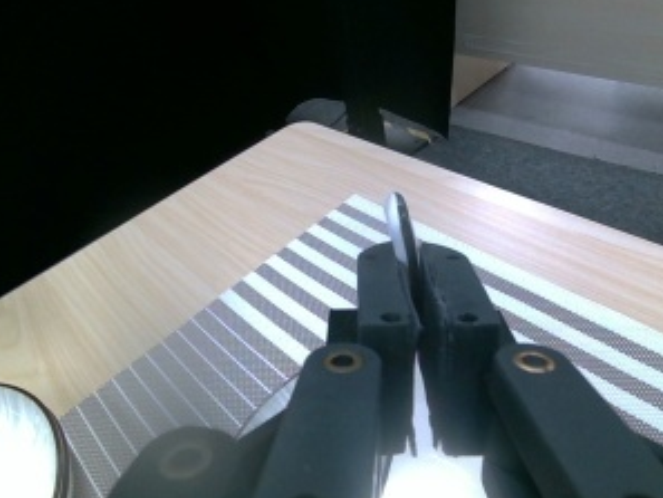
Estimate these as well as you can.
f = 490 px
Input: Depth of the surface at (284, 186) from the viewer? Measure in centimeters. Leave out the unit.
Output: 46.9
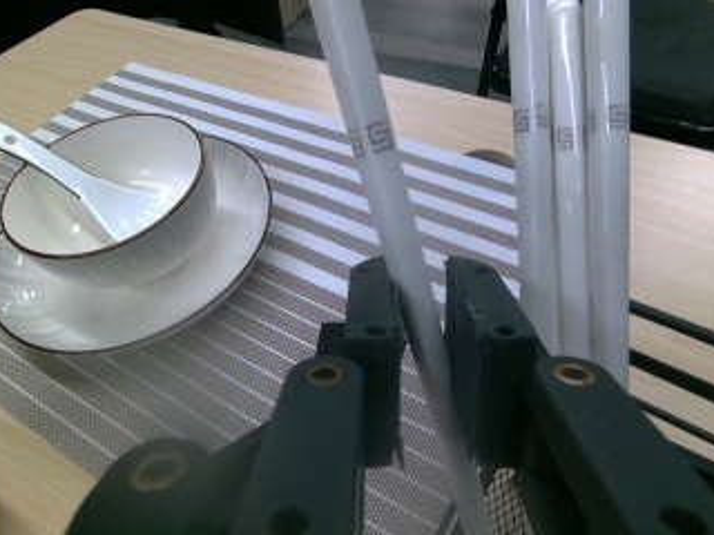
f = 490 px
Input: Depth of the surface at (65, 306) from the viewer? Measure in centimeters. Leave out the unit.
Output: 30.9
